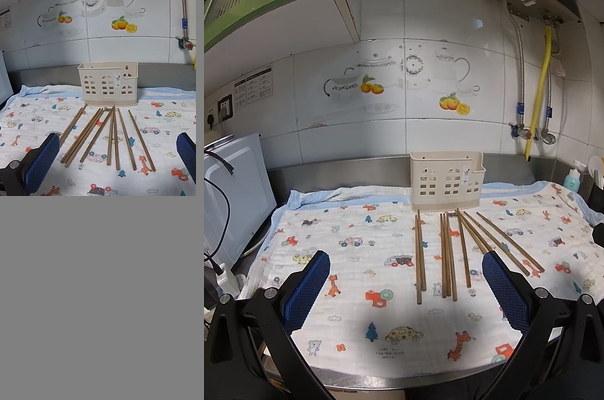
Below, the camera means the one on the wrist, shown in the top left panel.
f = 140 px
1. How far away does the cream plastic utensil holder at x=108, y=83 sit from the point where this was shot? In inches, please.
~18.4 inches
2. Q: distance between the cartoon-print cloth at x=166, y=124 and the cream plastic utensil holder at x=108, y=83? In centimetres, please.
~22.2 centimetres
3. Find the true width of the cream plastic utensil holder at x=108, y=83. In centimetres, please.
~18.9 centimetres
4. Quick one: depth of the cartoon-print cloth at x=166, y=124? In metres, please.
~0.403 metres
